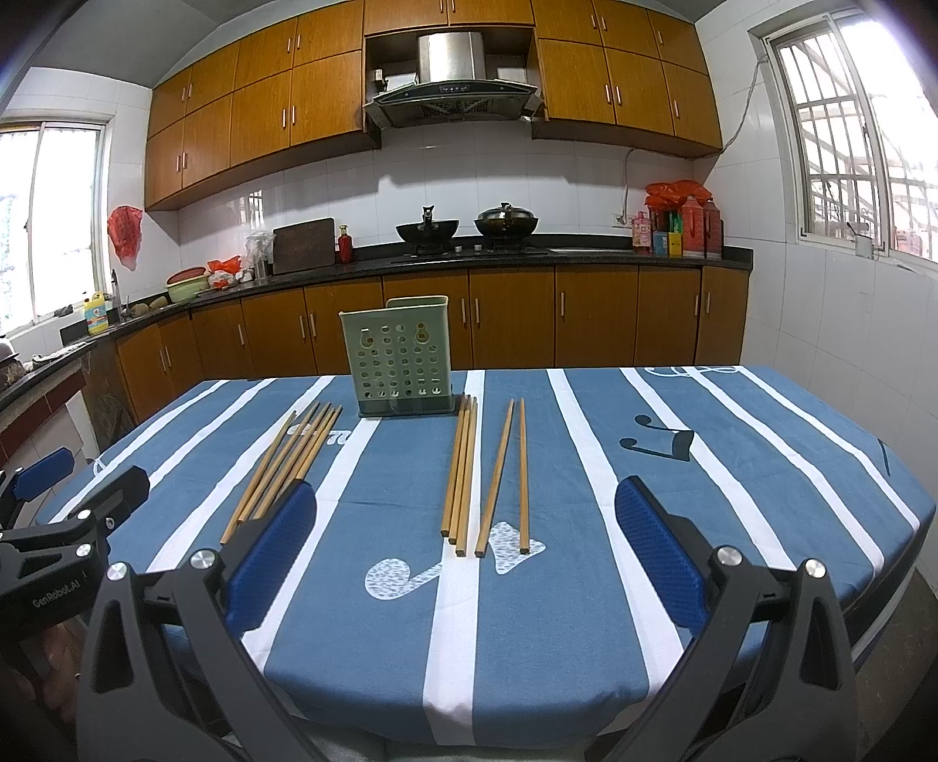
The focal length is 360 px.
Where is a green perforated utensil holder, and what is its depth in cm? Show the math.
Position in the image: (398, 345)
Opposite edges: (348, 359), (449, 353)
Size in pixels = √((449 - 348)² + (359 - 353)²) = 101 px
Real size ≈ 12.9 cm
Distance from the camera = focal length × real size / size in pixels = 360 × 12.9 / 101 = 46.0 cm
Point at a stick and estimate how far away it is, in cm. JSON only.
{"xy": [506, 429], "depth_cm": 41.1}
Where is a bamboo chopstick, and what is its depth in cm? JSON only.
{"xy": [470, 451], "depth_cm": 37.7}
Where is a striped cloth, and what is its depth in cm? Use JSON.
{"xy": [398, 639], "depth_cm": 18.2}
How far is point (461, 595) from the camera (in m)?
0.215
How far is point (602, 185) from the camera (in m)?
1.841
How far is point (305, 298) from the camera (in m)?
1.522
